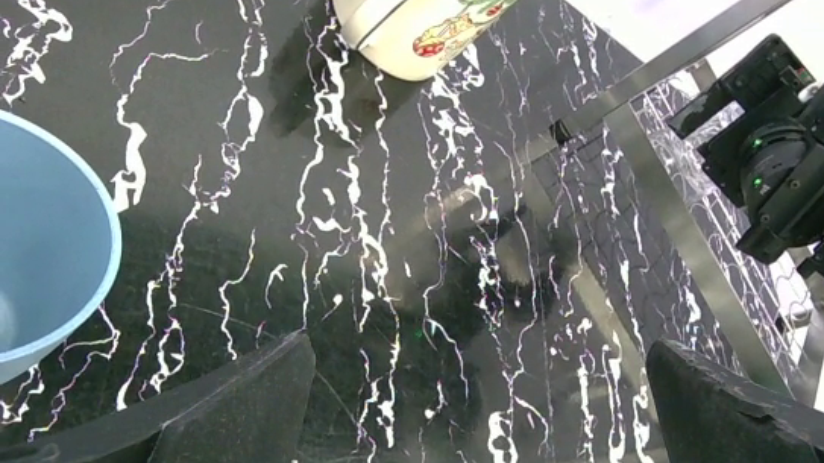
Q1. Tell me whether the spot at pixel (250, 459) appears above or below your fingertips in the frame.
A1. below

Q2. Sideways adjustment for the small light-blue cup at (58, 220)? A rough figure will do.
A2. 14 centimeters to the left

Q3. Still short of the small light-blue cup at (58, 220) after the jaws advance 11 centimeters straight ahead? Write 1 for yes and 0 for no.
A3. 0

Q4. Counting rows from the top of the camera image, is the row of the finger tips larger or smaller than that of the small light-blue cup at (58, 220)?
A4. larger

